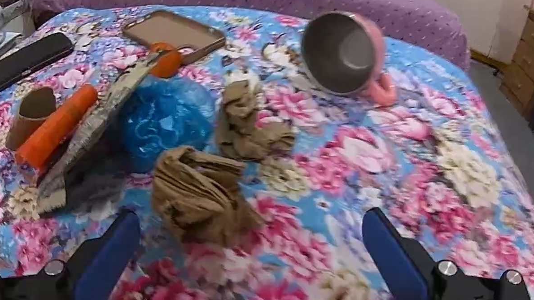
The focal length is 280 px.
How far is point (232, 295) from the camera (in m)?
0.12
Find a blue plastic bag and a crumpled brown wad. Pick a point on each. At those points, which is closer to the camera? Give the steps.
Blue plastic bag: at (164, 123), depth ≈ 14.2 cm
Crumpled brown wad: at (199, 194), depth ≈ 11.8 cm
Depths: 11.8 < 14.2
Answer: crumpled brown wad
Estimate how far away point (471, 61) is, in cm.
182.9
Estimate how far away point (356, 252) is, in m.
0.13
